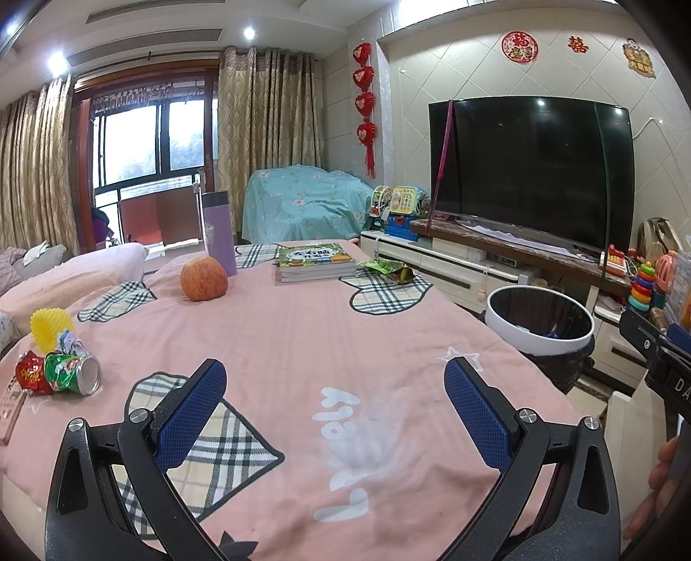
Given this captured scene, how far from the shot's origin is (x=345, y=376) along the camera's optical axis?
0.890ft

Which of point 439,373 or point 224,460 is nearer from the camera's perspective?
point 224,460

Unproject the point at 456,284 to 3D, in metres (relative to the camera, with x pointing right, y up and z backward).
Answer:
(0.642, -0.002, -1.273)

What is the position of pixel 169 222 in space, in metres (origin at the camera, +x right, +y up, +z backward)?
(-2.278, 0.864, -3.168)

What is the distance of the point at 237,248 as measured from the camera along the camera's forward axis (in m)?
0.766

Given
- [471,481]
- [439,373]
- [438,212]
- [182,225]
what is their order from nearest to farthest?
[471,481]
[439,373]
[438,212]
[182,225]

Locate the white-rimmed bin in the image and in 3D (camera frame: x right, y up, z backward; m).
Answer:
(540, 322), at (0.394, -0.072, -0.388)

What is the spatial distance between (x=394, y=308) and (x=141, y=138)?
410.9 cm

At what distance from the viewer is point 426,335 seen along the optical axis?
1.104ft

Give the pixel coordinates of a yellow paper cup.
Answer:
[51,327]

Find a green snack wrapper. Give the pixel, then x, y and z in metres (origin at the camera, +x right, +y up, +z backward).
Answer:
(389, 269), at (0.113, 0.030, -0.522)

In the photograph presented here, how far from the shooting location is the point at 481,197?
124.1 cm

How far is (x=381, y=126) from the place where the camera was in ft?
5.834

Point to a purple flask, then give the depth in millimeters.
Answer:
[219,233], 533 millimeters

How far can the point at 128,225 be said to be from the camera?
9.284ft

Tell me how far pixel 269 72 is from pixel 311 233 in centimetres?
182.3

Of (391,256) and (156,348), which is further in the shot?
(391,256)

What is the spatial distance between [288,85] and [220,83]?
27.69 inches

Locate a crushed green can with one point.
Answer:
(71, 372)

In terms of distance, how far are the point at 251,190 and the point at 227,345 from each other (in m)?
2.164

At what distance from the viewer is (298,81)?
2.160 metres

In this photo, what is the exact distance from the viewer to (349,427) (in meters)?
0.207

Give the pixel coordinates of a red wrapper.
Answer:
(29, 376)
